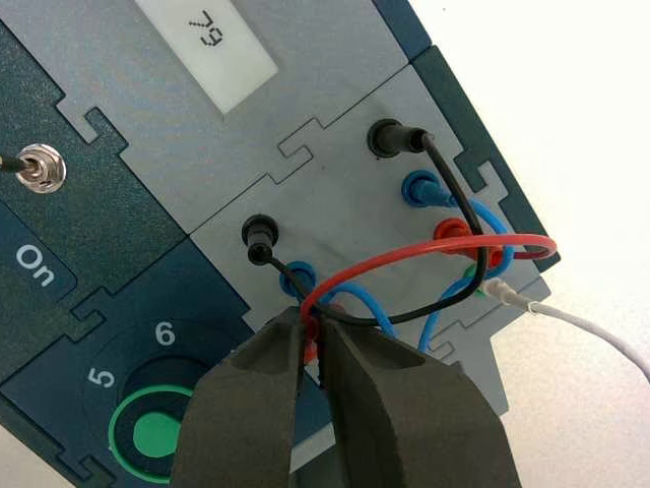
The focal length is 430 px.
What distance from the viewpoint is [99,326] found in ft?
0.514

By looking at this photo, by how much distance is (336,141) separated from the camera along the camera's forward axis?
0.153 m

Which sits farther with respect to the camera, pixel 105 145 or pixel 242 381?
pixel 105 145

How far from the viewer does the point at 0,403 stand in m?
0.158

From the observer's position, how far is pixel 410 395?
8.0 centimetres

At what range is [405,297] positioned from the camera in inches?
6.82

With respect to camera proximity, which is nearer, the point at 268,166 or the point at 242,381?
the point at 242,381

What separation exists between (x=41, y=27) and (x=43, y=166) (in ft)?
0.143

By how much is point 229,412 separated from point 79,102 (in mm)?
118

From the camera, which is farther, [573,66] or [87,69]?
[573,66]

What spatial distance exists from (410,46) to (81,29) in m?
0.108

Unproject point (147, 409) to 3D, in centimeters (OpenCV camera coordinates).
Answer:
(-6.3, 5.8, 14.7)

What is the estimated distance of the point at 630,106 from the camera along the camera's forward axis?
6.83 inches

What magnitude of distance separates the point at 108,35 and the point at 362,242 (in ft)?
0.366

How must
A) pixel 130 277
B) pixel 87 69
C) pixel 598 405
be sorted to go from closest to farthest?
1. pixel 87 69
2. pixel 130 277
3. pixel 598 405

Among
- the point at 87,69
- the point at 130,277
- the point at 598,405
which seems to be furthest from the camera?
the point at 598,405

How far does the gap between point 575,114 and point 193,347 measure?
0.170 m

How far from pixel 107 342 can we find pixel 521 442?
192 millimetres

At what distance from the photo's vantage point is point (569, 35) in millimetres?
162

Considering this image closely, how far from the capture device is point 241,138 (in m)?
0.148

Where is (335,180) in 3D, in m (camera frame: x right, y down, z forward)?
(0.003, -0.023, 0.157)

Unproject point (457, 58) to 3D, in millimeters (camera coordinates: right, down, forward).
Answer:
(46, -65, 156)

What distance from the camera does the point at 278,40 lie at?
0.463 feet
